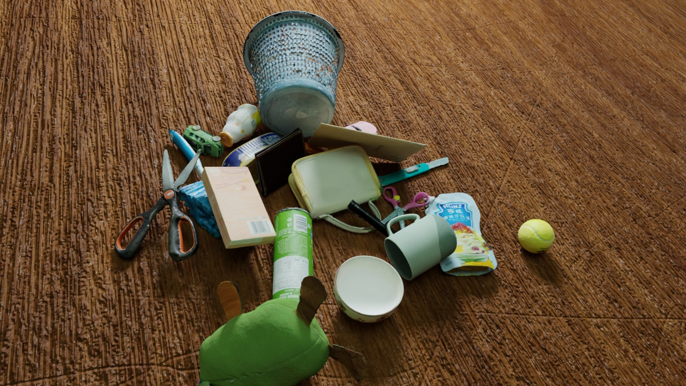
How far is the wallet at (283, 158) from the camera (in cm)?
96.3
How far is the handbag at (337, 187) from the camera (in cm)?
95.5
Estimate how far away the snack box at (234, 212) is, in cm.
84.4
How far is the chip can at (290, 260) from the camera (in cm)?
80.6
